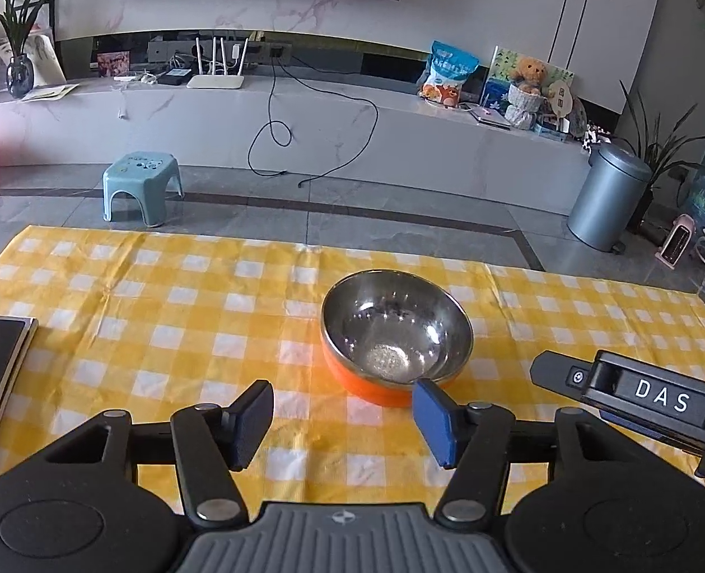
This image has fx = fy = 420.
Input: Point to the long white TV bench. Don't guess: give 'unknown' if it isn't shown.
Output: <284, 127>
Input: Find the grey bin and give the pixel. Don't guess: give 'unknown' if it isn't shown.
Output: <608, 200>
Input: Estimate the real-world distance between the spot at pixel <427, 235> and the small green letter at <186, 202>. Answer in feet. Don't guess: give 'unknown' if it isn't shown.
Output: unknown
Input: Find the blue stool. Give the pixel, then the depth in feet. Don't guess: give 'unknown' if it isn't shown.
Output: <141, 187>, 3.4 feet
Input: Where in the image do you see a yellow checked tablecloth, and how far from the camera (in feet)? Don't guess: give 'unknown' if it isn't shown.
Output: <172, 329>, 1.2 feet
